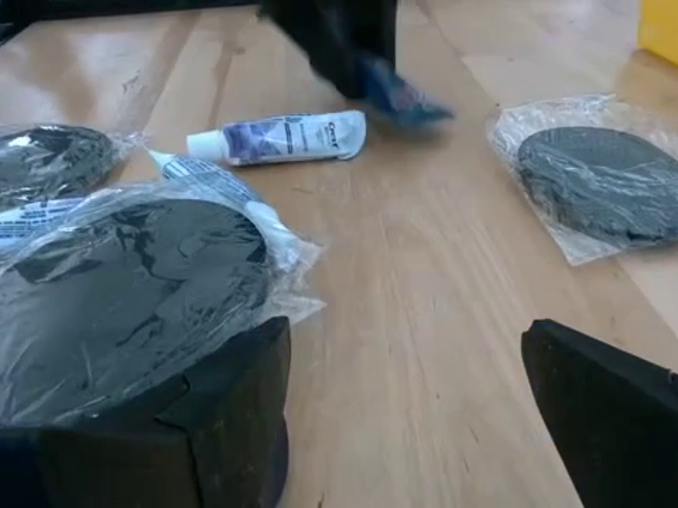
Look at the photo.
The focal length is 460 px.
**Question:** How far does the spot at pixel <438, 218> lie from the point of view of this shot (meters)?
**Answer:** 0.217 metres.

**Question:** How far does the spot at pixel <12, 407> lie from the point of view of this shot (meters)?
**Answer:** 0.130 metres.

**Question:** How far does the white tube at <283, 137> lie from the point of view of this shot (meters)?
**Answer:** 0.253 metres.

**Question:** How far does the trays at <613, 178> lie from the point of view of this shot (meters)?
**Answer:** 0.215 metres.

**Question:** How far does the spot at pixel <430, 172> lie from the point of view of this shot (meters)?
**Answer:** 0.246 metres.

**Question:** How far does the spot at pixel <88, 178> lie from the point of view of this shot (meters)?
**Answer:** 0.255 metres.

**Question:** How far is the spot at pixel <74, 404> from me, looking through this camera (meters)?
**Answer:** 0.129 metres.

